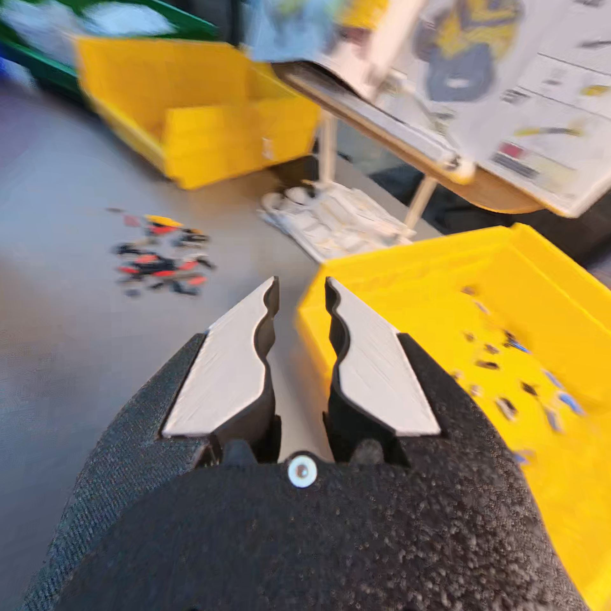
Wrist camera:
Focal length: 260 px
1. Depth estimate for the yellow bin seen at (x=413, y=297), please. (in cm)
Its depth is about 31 centimetres.
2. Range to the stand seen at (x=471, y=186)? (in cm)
Close to 22 centimetres.
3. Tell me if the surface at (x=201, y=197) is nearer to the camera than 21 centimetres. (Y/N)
N
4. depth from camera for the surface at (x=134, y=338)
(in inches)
9 inches, roughly.
